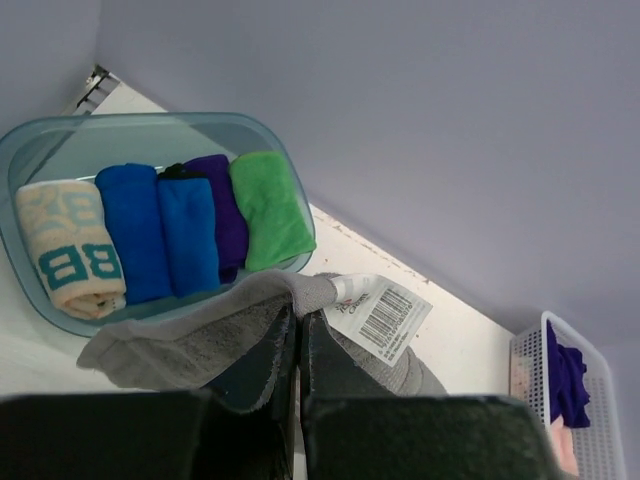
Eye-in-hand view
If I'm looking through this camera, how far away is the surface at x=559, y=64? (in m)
0.434 meters

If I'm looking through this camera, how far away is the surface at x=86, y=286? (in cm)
37.1 centimeters

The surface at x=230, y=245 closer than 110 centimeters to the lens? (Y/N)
Y

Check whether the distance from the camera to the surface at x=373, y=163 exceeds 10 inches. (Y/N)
Y

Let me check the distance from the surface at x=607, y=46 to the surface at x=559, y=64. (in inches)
1.7 inches

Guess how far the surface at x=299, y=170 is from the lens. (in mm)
664 millimeters

